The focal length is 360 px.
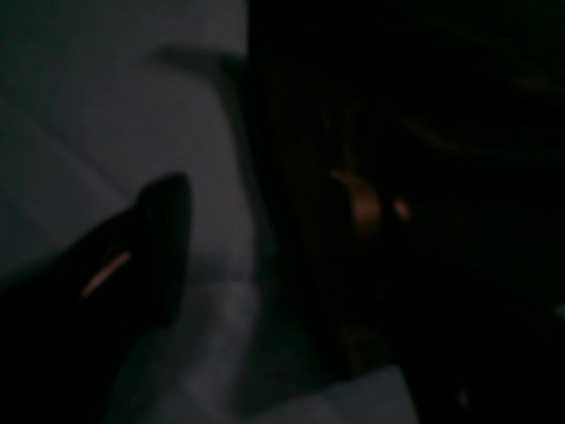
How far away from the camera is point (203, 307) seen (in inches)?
5.34

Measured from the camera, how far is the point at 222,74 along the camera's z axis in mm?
148

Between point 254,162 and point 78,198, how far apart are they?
0.223ft

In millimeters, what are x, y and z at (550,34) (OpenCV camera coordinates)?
(127, -84, 179)

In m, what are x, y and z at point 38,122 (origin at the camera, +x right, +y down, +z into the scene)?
(-0.092, -0.033, 0.133)

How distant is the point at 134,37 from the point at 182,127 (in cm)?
4.1

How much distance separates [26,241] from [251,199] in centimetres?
8.4

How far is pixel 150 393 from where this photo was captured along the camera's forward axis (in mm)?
129

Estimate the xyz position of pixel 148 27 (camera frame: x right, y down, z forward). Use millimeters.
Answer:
(-53, -73, 144)

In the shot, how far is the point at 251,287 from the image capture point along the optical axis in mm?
140

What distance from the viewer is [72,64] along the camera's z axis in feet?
0.452

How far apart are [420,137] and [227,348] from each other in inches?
4.50

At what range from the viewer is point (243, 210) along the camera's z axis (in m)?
0.143

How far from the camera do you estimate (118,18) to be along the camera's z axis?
0.468 ft

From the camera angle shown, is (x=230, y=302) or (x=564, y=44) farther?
(x=564, y=44)

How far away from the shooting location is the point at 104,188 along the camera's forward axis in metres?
0.135

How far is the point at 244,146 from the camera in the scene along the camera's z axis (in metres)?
0.146

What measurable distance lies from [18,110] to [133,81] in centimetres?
4.3

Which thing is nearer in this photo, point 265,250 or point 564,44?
point 265,250

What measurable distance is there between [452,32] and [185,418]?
195mm

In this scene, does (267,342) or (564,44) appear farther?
(564,44)
